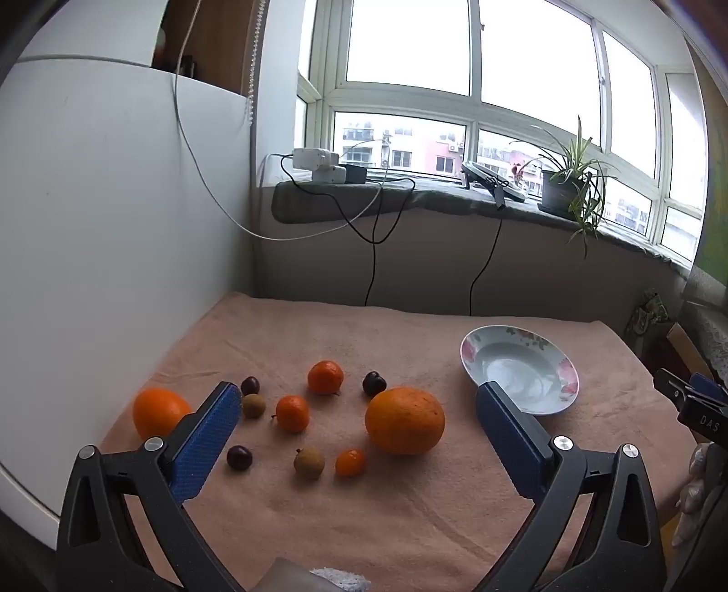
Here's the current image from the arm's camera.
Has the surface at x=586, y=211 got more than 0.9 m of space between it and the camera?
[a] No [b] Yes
a

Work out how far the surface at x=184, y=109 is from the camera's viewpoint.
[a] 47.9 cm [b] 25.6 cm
b

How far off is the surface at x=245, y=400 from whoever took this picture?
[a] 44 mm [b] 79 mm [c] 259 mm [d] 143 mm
c

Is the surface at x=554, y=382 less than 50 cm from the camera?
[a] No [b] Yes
b

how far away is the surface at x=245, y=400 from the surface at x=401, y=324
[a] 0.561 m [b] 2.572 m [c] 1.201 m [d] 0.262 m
d

